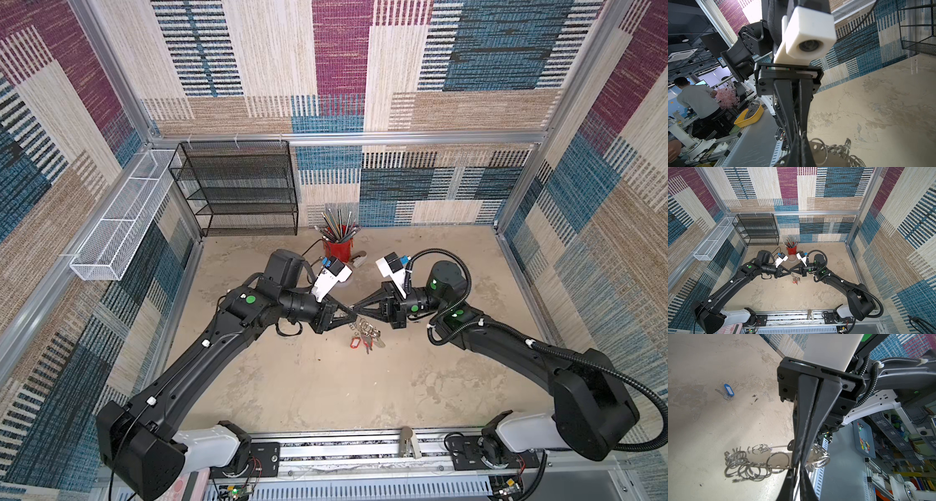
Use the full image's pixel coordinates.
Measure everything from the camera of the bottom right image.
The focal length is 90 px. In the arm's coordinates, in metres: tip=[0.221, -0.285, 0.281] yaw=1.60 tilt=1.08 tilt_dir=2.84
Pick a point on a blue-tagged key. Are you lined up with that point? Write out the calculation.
Blue-tagged key: pixel (729, 391)
Going straight down, the gripper lands at: (750, 471)
Error right in the picture ≈ -0.126 m
Error up in the picture ≈ 0.239 m
Picture right, in the arm's axes = (cos(yaw), sin(yaw)) = (cos(1.60), sin(1.60)) = (-0.029, 1.000)
Picture up, in the arm's axes = (-sin(yaw), cos(yaw)) = (-1.000, -0.029)
Move = error right × picture right + error up × picture up = -0.126 × (-0.029, 1.000) + 0.239 × (-1.000, -0.029) = (-0.235, -0.133) m
Target = tip + move = (0.221, -0.285) + (-0.235, -0.133) = (-0.014, -0.418) m
Distance to move = √((-0.235)² + (-0.133)²) = 0.270 m
Lined up (within 0.02 m)? 0.270 ≥ 0.02, so no
